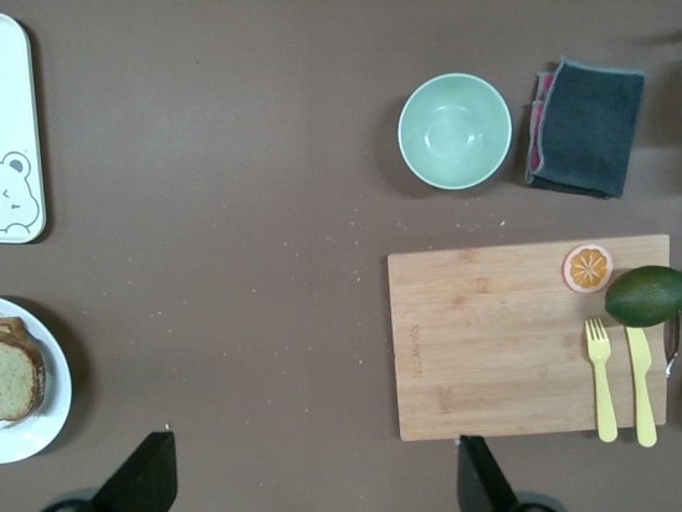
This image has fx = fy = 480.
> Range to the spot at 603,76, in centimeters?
About 53.1 cm from the camera.
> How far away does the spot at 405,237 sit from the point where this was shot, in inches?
Roughly 22.9 in.
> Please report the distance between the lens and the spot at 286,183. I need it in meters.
0.584 m.
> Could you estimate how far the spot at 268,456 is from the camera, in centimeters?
Around 63.0 cm.
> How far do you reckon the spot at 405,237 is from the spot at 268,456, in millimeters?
Looks like 339 mm.
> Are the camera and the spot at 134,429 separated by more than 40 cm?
Yes.
